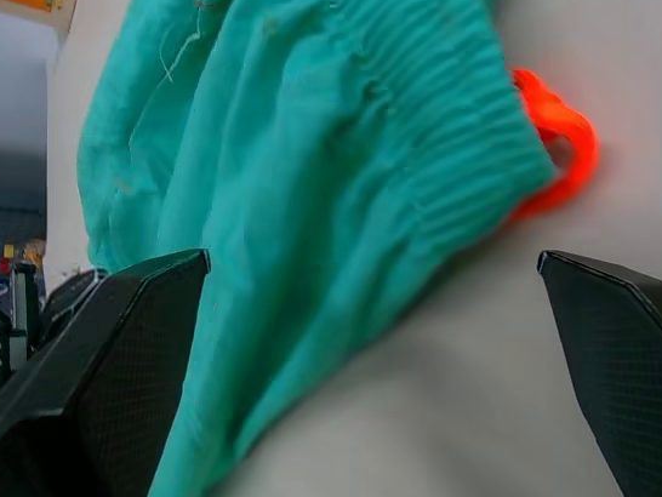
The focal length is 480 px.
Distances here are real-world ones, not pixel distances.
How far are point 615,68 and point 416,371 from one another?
81mm

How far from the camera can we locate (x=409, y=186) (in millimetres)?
96

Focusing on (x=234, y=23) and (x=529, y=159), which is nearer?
(x=529, y=159)

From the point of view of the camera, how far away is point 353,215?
109 mm

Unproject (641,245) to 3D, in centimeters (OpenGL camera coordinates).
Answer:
(5.4, 0.1, -7.9)

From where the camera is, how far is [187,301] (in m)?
0.09

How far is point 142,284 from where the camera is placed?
7.4 centimetres

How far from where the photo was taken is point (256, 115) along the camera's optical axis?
0.13 metres

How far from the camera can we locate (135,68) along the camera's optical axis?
19.9 centimetres

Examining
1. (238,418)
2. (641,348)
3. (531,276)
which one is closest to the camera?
(641,348)

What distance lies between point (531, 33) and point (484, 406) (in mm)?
81

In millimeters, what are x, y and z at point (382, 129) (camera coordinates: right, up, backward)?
(11, 25, -98)

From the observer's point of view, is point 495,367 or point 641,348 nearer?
point 641,348

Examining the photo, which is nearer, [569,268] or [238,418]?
[569,268]

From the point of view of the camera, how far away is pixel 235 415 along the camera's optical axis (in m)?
0.16

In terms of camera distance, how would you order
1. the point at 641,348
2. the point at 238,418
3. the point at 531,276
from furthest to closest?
the point at 238,418 > the point at 531,276 > the point at 641,348

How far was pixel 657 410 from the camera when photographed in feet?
0.21

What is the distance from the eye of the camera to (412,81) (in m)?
0.09

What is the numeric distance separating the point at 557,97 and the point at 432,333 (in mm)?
60

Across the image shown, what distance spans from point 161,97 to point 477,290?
16.4cm

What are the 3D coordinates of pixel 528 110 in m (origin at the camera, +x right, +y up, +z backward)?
(0.038, 0.027, -0.091)

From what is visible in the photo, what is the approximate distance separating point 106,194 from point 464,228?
200 millimetres

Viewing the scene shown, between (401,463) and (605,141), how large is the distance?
0.09m
